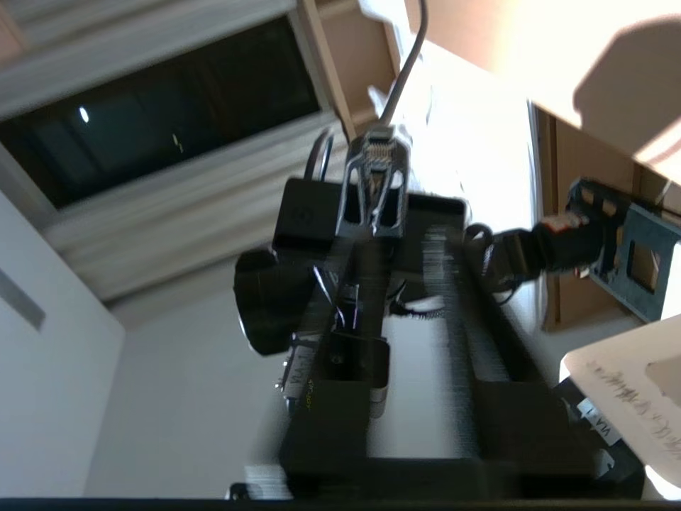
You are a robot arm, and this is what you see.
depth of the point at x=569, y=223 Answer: Estimated at 0.63 meters.
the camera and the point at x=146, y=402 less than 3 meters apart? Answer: Yes.
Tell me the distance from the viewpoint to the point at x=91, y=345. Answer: 2.59 meters from the camera.
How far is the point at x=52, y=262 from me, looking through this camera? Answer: That's 2.55 meters.
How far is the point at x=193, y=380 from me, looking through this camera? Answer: The depth is 2.49 meters.
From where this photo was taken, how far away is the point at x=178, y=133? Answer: 2.67 meters.
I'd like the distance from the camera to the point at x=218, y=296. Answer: Looks like 2.98 meters.
